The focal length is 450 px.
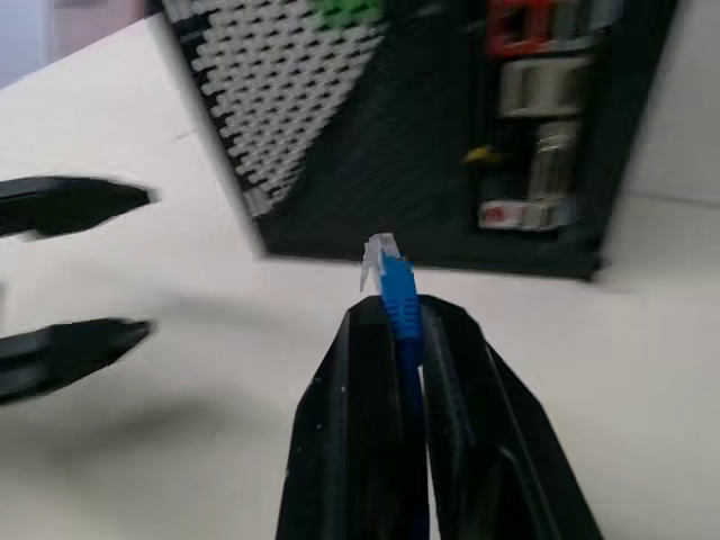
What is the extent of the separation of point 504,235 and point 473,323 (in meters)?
0.154

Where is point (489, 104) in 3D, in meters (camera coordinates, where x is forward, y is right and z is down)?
(0.172, 0.053, -0.065)

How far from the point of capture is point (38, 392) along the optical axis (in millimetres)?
143

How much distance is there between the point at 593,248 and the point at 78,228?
0.789 feet

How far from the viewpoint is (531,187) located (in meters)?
0.196

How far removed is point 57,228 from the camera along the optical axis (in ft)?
0.634

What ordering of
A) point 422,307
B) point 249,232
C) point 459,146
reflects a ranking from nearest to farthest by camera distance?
1. point 422,307
2. point 459,146
3. point 249,232

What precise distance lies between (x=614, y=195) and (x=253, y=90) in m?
0.163

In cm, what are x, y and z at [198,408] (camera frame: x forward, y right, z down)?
(20.5, -7.3, 6.4)

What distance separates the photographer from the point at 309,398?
68 mm

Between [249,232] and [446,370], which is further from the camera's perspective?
[249,232]

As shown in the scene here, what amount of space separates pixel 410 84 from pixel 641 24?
3.09 inches

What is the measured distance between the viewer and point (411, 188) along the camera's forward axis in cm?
21.1

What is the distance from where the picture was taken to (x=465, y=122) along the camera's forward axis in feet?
0.591

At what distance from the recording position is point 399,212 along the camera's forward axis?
0.223m

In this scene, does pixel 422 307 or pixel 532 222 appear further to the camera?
pixel 532 222

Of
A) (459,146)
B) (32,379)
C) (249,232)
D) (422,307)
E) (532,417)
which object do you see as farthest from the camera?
(249,232)

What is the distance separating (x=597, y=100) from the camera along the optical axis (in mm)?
162

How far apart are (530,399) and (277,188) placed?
190 mm

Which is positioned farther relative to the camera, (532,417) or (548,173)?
(548,173)

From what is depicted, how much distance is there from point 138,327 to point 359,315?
0.122 meters

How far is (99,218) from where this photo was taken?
0.673 feet

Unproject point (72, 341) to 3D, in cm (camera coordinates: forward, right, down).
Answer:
(15.1, -9.7, 2.4)
